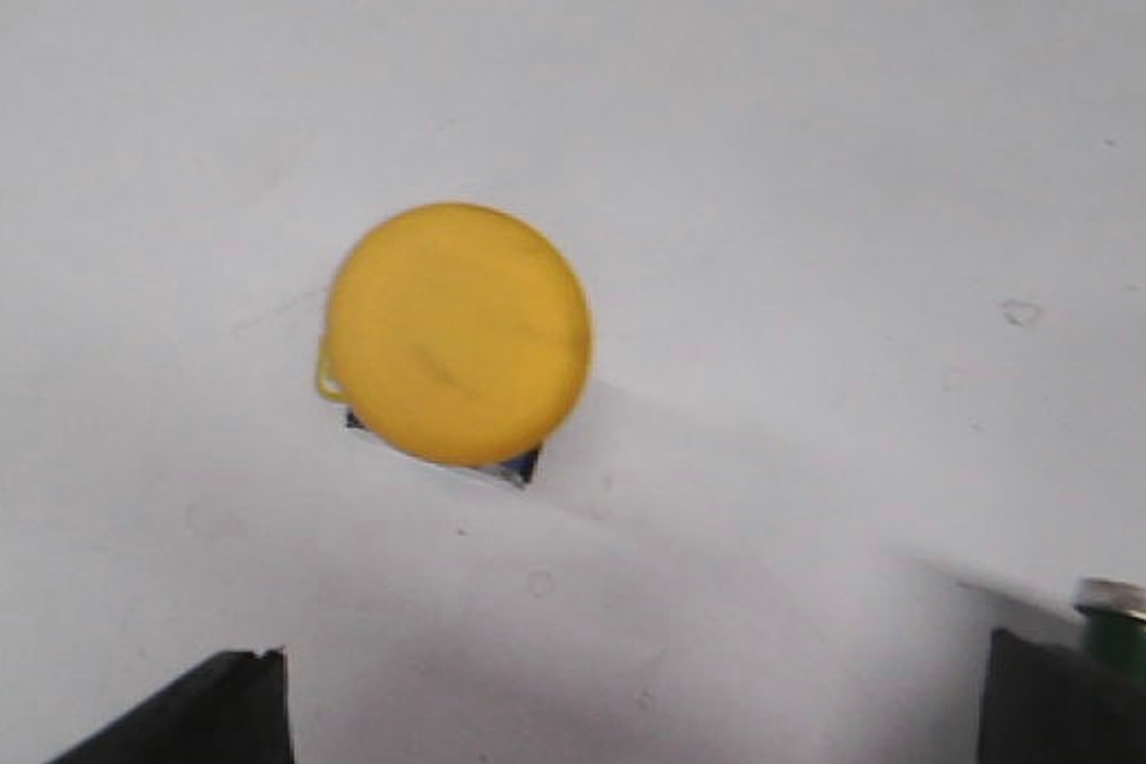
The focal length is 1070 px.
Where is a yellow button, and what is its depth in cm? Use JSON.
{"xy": [455, 345], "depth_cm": 15.4}
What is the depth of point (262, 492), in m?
0.220
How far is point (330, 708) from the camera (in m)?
0.218
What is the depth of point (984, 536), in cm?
24.4
